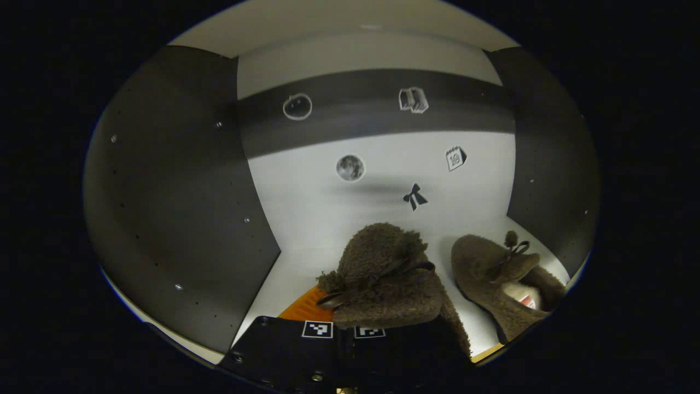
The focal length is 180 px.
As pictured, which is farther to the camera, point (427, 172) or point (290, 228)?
point (290, 228)

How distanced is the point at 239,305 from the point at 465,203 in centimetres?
39.0

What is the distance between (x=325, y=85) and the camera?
188 millimetres

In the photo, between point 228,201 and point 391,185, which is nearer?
point 228,201

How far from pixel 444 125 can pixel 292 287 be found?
0.351 m

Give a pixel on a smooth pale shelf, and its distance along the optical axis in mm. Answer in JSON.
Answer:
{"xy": [306, 262], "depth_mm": 272}

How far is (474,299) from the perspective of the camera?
0.390 ft

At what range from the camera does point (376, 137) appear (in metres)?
0.221

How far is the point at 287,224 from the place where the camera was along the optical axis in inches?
10.99

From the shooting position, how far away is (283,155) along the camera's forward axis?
0.231m

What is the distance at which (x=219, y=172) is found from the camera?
0.558 ft

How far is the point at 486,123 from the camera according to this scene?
0.199m

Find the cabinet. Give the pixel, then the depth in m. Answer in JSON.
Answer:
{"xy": [377, 164], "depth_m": 0.237}

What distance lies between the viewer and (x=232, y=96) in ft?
0.578

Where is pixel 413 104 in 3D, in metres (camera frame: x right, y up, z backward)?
(0.090, 0.150, -0.198)

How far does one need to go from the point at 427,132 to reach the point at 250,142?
26.1 cm

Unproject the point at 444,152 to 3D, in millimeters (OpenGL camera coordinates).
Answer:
(144, 81, -227)

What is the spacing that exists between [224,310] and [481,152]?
443 millimetres
